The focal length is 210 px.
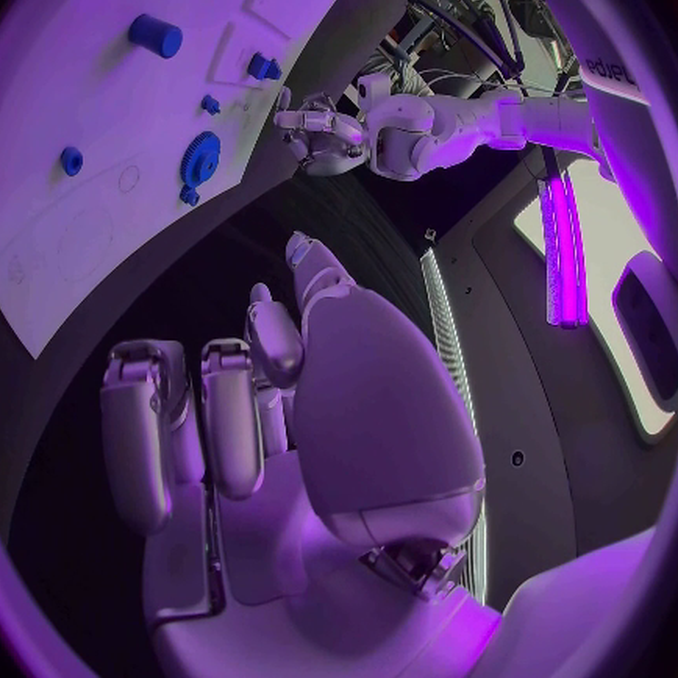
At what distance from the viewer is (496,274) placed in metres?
1.87

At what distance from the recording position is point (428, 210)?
266.0 centimetres

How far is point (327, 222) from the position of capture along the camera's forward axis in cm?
130.4

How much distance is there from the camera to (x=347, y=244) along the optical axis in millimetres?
1406

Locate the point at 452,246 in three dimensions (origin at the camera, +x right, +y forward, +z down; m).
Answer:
(1.605, 2.611, -1.014)

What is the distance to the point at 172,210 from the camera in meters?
0.20

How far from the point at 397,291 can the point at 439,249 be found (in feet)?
5.07

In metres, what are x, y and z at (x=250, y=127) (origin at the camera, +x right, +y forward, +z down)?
(-0.131, 0.238, -0.260)

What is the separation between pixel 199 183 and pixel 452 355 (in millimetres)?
2244

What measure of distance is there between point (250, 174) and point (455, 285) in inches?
99.60

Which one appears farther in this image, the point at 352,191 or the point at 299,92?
the point at 352,191

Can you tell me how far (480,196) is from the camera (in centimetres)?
240.7

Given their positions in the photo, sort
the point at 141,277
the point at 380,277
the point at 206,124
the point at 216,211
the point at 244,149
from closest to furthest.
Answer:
the point at 206,124, the point at 141,277, the point at 244,149, the point at 216,211, the point at 380,277

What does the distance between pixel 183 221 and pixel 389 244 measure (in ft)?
7.11

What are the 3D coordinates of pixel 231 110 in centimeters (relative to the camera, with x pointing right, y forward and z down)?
(-12.9, 17.6, -22.7)

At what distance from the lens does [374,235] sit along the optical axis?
1.89m

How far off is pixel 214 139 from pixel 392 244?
2.30 metres

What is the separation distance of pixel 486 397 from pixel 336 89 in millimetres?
1903

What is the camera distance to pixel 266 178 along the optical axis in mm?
481

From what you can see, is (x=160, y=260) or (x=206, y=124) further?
(x=160, y=260)

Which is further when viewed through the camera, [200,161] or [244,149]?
[244,149]

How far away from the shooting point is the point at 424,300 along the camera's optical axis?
8.005 feet

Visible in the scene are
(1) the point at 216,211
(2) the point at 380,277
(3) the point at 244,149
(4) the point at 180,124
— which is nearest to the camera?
(4) the point at 180,124
